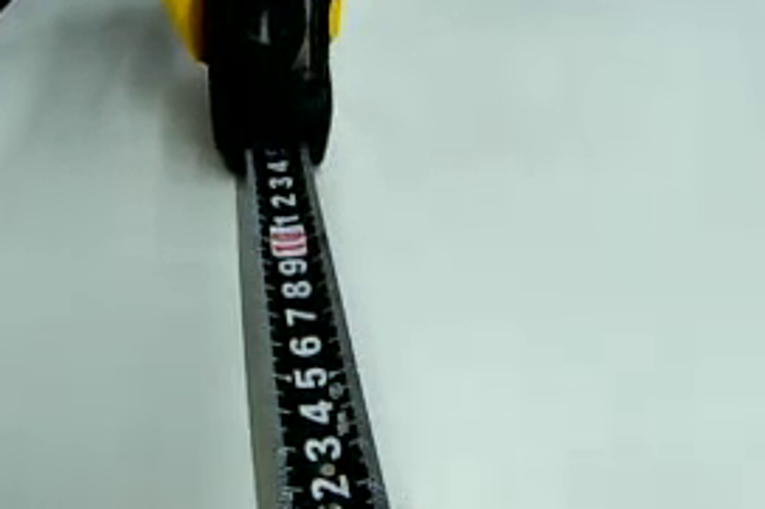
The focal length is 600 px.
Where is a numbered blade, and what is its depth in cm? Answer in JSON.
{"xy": [313, 431], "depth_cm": 13.3}
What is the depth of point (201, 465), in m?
0.139
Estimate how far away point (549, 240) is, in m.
0.200
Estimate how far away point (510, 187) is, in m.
0.221
